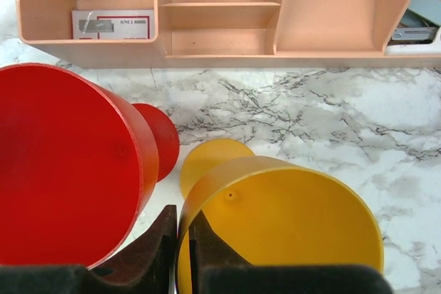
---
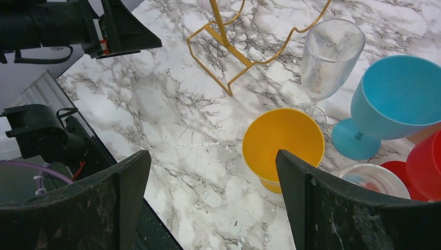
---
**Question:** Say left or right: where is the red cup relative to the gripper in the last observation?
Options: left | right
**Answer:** right

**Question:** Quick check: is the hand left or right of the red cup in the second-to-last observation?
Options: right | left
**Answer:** right

